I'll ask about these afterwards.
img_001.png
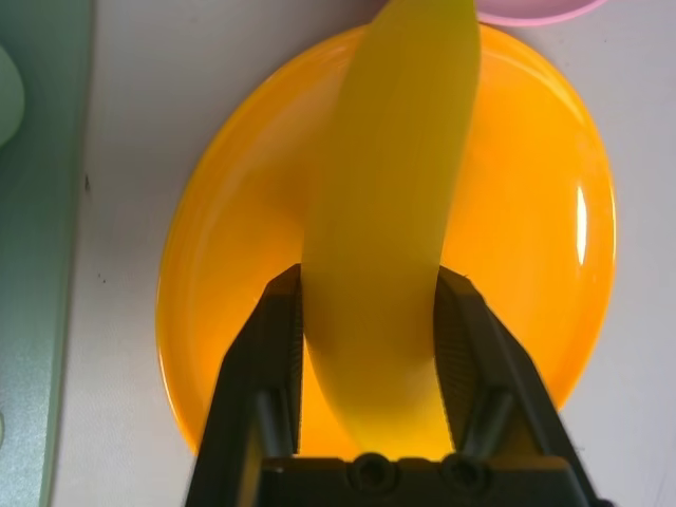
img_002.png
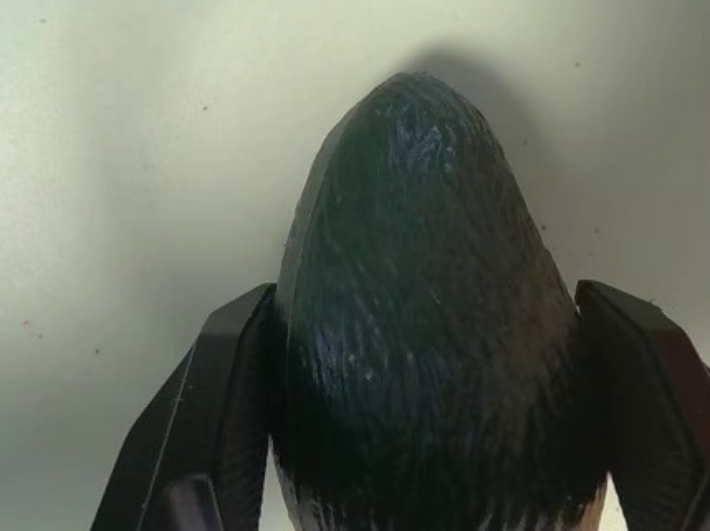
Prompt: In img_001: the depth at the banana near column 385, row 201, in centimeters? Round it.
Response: 10 cm

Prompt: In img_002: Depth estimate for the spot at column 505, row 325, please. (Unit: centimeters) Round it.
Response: 9 cm

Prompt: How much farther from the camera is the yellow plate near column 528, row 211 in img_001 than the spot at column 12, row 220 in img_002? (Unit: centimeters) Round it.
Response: 5 cm

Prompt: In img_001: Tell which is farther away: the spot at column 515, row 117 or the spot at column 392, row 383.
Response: The spot at column 515, row 117

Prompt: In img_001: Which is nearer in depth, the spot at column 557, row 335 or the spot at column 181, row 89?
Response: The spot at column 181, row 89

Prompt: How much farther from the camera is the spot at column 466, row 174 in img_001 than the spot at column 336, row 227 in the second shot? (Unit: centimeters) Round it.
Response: 7 cm

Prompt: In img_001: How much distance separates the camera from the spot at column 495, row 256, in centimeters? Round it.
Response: 18 cm

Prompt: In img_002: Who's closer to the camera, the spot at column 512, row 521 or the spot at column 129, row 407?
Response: The spot at column 512, row 521

